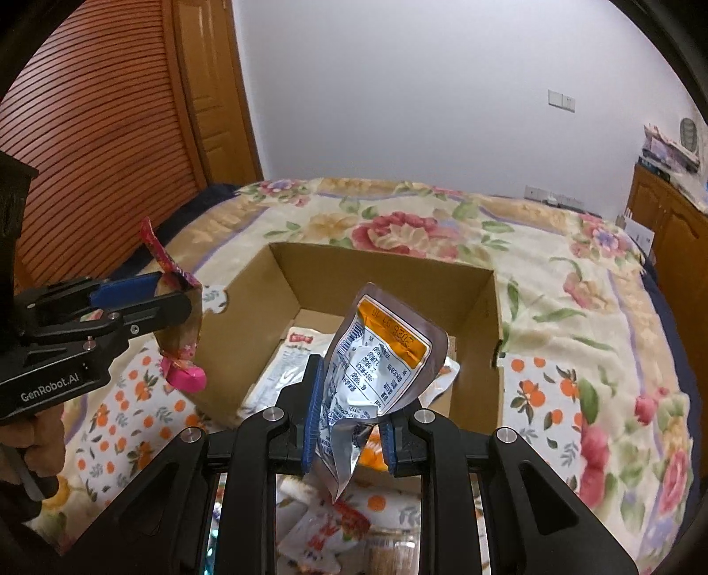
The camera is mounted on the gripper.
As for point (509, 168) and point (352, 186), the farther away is point (509, 168).
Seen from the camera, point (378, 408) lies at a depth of 8.2 cm.
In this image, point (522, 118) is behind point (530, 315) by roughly 61.9 cm.
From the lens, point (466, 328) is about 33.4 cm away.
